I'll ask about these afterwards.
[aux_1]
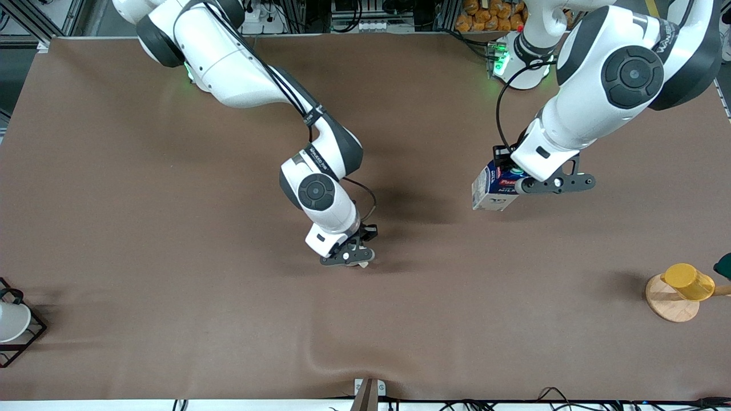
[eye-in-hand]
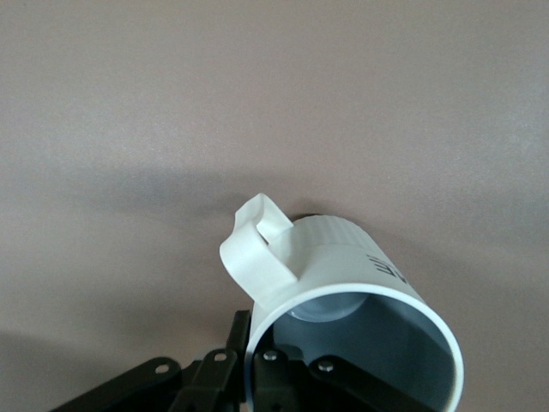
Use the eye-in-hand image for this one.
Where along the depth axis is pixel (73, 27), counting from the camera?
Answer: 0.226 meters.
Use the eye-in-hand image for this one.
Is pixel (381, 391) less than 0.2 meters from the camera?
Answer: Yes.
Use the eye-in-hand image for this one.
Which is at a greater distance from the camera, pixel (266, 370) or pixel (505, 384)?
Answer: Pixel (505, 384).
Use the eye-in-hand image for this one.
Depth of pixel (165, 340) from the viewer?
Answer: 0.237 meters.
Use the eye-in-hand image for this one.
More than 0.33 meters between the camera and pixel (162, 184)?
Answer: No.
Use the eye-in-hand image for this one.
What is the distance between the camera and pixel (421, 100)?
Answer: 0.194 meters.
